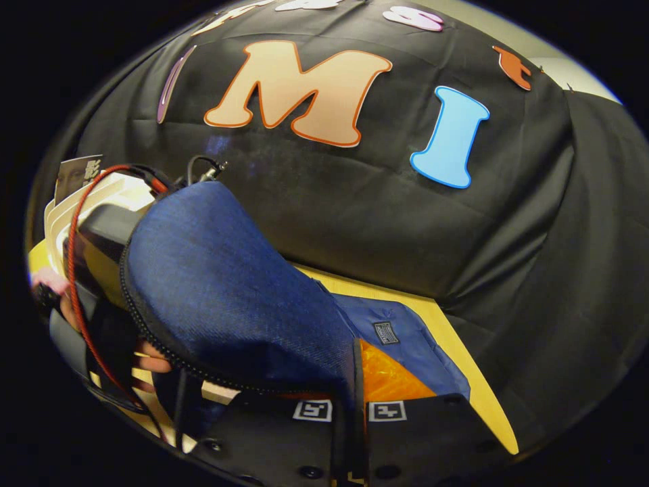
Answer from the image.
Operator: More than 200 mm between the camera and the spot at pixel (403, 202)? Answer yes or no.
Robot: Yes.
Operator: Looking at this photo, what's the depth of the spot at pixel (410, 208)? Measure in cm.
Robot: Close to 46.9 cm.
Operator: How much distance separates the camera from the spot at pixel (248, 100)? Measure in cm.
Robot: The camera is 36.6 cm from the spot at pixel (248, 100).
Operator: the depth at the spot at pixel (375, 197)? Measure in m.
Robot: It's about 0.465 m away.
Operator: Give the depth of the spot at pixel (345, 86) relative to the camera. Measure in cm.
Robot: Somewhere near 35.7 cm.
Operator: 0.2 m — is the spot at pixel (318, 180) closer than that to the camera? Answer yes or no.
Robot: No.
